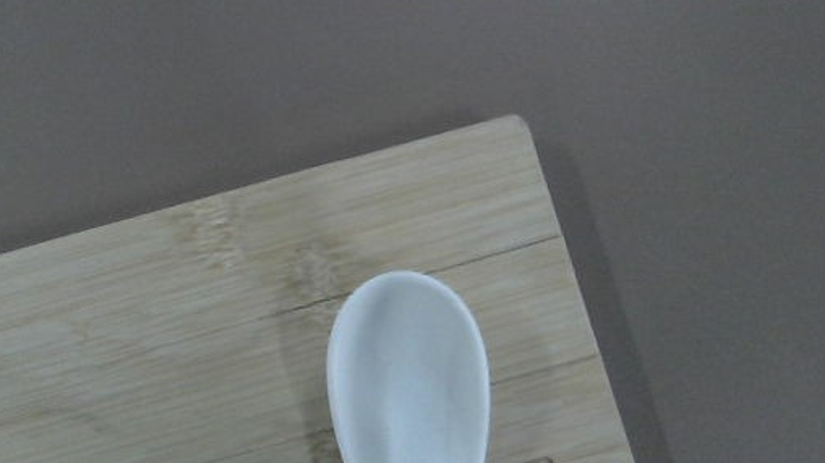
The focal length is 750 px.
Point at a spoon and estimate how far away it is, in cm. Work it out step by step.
Location: (409, 382)
Opposite edges: (339, 447), (485, 447)
Span in the image = 485 - 339 = 146 px
Physical span ≈ 3.3 cm
Distance from the camera = focal length * physical span / span in the image = 750 * 3.3 / 146 = 17.0 cm
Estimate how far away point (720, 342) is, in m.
0.20
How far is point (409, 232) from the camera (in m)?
0.19
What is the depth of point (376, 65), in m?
0.21
